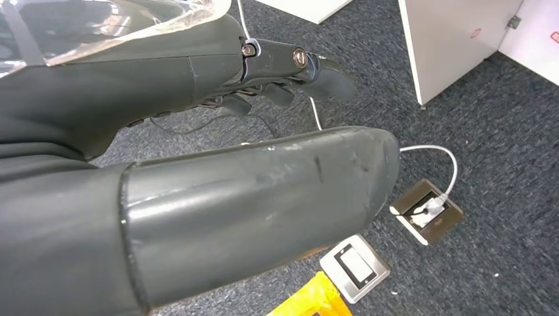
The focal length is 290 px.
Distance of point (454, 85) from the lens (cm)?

78.2 centimetres

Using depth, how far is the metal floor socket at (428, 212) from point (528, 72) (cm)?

48.9 centimetres

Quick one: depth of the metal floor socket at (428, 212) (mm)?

652 millimetres

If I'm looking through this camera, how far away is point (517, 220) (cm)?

60.8 centimetres

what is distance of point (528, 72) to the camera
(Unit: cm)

75.0 centimetres

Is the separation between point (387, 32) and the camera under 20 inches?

no

